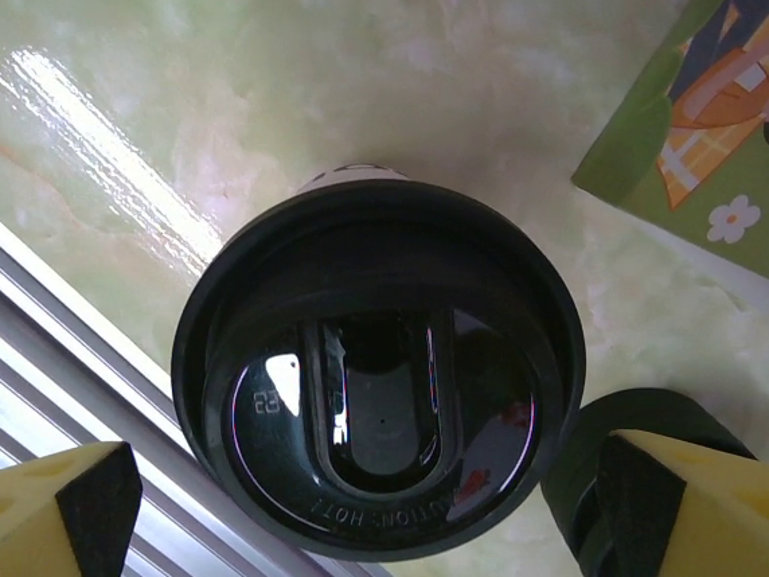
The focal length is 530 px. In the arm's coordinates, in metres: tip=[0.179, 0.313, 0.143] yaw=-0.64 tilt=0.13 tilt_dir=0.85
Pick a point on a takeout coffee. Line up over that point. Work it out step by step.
Takeout coffee: at (375, 375)
Where the gripper would land: (367, 431)
Error right in the picture ≈ 0.002 m
Error up in the picture ≈ 0.013 m
Picture right, in the arm's axes = (cos(yaw), sin(yaw)) = (cos(-0.64), sin(-0.64)) = (0.802, -0.597)
Picture up, in the arm's axes = (-sin(yaw), cos(yaw)) = (0.597, 0.802)
Move = error right × picture right + error up × picture up = 0.002 × (0.802, -0.597) + 0.013 × (0.597, 0.802) = (0.009, 0.009) m
Target = tip + move = (0.179, 0.313) + (0.009, 0.009) = (0.188, 0.322) m
Length of the move = √(0.009² + 0.009²) = 0.013 m
Lined up before moving (within 0.02 m)? 0.013 < 0.02, so yes
